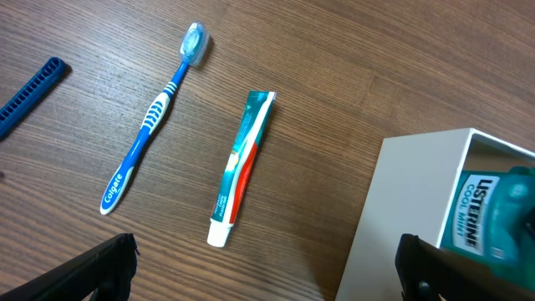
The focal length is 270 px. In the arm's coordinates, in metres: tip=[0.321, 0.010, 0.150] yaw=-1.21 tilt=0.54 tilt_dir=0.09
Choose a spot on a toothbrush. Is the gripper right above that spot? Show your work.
Toothbrush: pixel (194, 44)
Going straight down, the gripper lands at: (240, 199)
Error right in the image ≈ -0.042 m
Error up in the image ≈ 0.131 m
Image right, in the arm's axes = (cos(yaw), sin(yaw)) = (cos(-1.21), sin(-1.21)) = (0.353, -0.936)
Image up, in the arm's axes = (-sin(yaw), cos(yaw)) = (0.936, 0.353)
Move = error right · image right + error up · image up = -0.042 · (0.353, -0.936) + 0.131 · (0.936, 0.353) = (0.108, 0.086) m
Target = tip + move = (0.321, 0.010) + (0.108, 0.086) = (0.429, 0.096) m
Distance to move = √(0.108² + 0.086²) = 0.138 m
Lined up (within 0.02 m)? 0.138 ≥ 0.02, so no
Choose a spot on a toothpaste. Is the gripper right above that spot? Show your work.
Toothpaste: pixel (261, 99)
Going straight down, the gripper lands at: (240, 199)
Error right in the image ≈ 0.016 m
Error up in the image ≈ 0.089 m
Image right, in the arm's axes = (cos(yaw), sin(yaw)) = (cos(-1.21), sin(-1.21)) = (0.353, -0.936)
Image up, in the arm's axes = (-sin(yaw), cos(yaw)) = (0.936, 0.353)
Move = error right · image right + error up · image up = 0.016 · (0.353, -0.936) + 0.089 · (0.936, 0.353) = (0.089, 0.016) m
Target = tip + move = (0.321, 0.010) + (0.089, 0.016) = (0.410, 0.026) m
Distance to move = √(0.089² + 0.016²) = 0.090 m
Lined up (within 0.02 m)? 0.090 ≥ 0.02, so no
